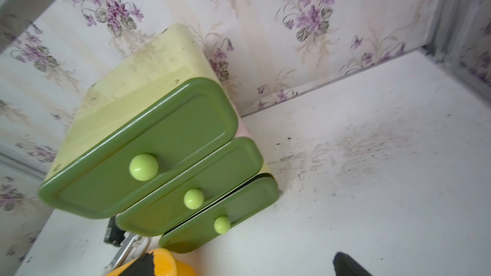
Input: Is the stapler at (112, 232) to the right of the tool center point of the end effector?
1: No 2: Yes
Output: 1
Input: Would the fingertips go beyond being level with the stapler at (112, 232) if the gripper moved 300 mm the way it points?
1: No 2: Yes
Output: 2
